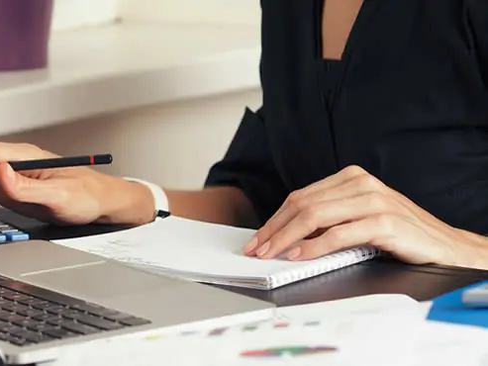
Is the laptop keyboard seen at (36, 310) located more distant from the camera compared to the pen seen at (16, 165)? No
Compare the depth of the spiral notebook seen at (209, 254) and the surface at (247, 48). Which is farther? I'd go with the surface at (247, 48).
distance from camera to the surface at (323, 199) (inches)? 58.4in.
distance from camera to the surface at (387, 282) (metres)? It's 1.399m away.
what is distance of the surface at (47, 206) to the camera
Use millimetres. Looks like 1619mm.
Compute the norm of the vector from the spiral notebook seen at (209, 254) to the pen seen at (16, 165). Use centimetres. The distance is about 21.6cm.
